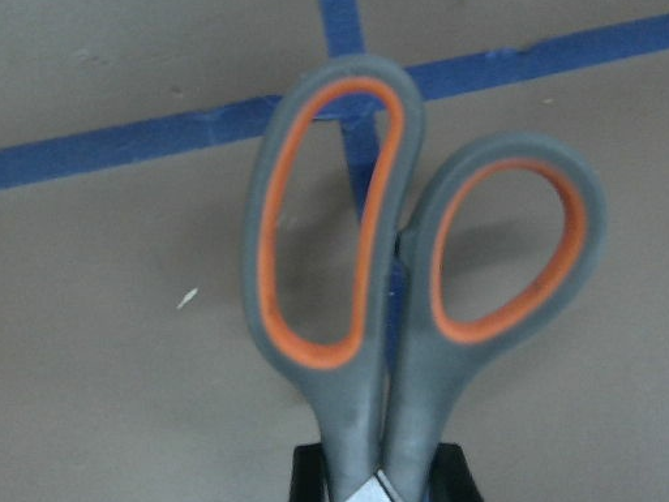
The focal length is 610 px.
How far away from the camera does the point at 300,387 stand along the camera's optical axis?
15.5cm

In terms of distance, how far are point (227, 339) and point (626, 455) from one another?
0.133 metres

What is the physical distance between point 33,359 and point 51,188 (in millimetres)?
47

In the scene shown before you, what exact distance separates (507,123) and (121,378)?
0.131 metres

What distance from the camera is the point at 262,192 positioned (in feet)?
0.515

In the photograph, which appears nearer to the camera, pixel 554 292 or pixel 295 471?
pixel 295 471

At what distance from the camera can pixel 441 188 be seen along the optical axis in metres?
0.162

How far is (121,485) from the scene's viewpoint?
172 mm

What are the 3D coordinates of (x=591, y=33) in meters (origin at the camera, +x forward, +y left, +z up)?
(0.175, -0.073, 0.062)

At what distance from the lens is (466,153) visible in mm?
165

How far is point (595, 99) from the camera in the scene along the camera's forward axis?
17.7 cm

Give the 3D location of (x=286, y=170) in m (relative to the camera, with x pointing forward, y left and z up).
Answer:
(0.159, 0.013, 0.021)

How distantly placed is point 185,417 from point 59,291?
0.050m

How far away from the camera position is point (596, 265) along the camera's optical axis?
17.5cm

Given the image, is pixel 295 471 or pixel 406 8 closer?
pixel 295 471

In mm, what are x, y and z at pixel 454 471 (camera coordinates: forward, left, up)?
(140, -28, -51)

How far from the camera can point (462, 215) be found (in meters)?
0.176

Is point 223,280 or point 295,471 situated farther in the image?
point 223,280

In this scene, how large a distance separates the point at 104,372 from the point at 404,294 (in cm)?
8.6

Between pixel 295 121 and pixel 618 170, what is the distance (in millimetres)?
98

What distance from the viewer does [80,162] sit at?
0.160 metres
